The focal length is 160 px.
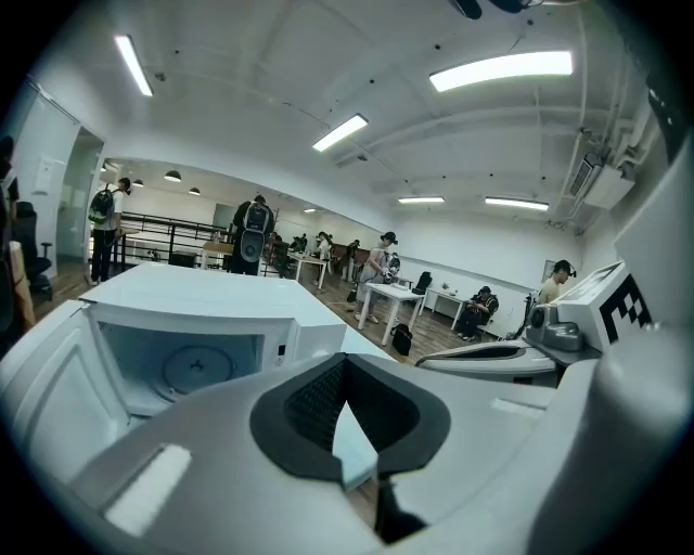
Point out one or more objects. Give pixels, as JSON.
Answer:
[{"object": "round turntable", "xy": [195, 366]}]

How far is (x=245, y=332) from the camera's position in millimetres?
220

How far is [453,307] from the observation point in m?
4.152

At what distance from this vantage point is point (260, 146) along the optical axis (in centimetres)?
272.8

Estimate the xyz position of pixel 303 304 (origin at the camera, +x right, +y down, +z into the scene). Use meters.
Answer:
(-0.092, 0.064, 0.337)

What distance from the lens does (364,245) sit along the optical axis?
19.256ft

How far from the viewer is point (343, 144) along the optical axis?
308.0 cm

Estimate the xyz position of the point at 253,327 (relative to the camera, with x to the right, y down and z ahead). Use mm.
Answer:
(-144, 83, 226)

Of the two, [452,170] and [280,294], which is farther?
[452,170]

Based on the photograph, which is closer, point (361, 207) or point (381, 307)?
point (381, 307)

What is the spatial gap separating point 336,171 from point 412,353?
4493 millimetres

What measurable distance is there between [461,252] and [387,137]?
3577 mm

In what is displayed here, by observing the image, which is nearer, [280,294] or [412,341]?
[280,294]

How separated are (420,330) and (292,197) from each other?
4.100 metres

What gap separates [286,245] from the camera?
3.936 metres

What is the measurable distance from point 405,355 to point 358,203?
4222mm

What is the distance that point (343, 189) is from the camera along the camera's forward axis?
167.54 inches

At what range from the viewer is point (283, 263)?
399.2cm
